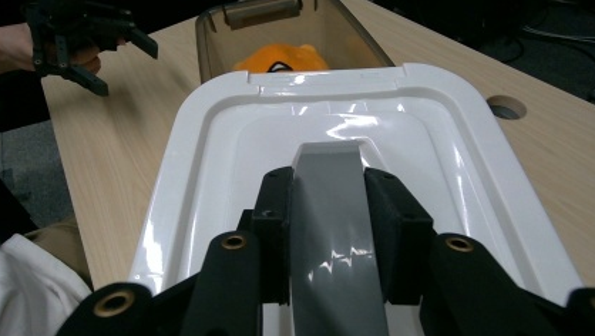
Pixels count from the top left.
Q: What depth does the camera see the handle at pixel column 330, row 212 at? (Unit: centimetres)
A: It's roughly 8.5 cm from the lens.
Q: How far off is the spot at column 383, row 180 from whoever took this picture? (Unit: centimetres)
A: It's about 8.9 cm away.
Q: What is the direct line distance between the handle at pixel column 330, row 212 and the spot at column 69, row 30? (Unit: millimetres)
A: 444 mm or so.
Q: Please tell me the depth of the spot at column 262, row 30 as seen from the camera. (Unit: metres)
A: The depth is 0.397 m.
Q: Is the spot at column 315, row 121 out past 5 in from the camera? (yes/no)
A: Yes
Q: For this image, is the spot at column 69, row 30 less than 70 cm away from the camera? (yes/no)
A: Yes
